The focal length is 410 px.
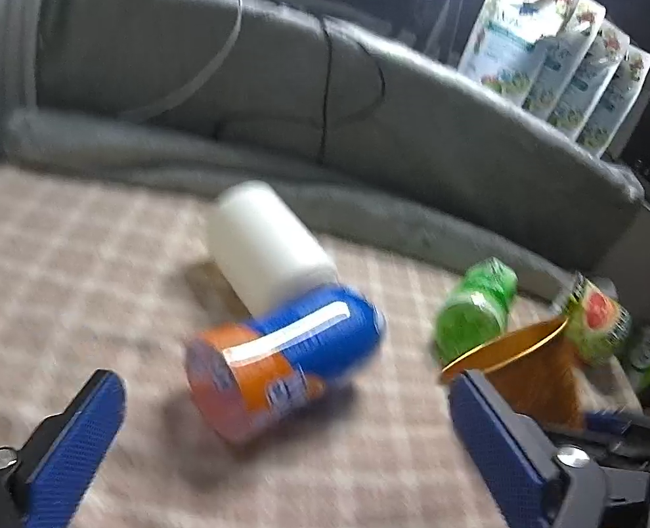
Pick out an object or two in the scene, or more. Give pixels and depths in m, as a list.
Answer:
- white cylinder (266, 242): 0.270 m
- green bottle (476, 307): 0.315 m

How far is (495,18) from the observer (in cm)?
44.4

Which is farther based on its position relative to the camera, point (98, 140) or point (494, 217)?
point (494, 217)

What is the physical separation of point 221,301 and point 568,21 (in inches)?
22.28

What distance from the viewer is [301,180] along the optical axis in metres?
0.406

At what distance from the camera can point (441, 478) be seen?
24.4 centimetres

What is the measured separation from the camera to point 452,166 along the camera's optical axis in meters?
0.429

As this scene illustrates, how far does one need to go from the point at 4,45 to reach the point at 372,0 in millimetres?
976

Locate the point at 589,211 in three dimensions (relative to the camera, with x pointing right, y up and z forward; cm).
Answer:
(37.2, 7.0, 47.5)

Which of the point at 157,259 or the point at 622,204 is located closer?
the point at 157,259

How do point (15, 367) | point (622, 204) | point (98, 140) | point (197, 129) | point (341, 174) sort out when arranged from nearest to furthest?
point (15, 367) → point (98, 140) → point (197, 129) → point (341, 174) → point (622, 204)

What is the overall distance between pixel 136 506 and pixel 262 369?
0.101 meters

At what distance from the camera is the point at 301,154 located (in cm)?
41.1

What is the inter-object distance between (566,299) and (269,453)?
0.370 metres

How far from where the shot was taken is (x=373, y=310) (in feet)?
0.846

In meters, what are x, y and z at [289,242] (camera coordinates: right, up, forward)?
(-0.024, 0.014, 0.271)

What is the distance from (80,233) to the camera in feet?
0.943

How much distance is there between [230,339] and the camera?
0.201m
